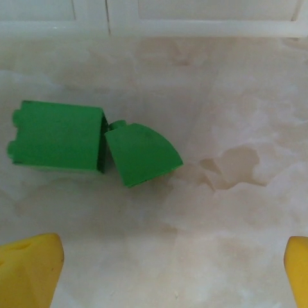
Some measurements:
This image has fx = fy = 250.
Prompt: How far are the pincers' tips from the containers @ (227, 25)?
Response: The containers @ (227, 25) is 12.0 cm away.

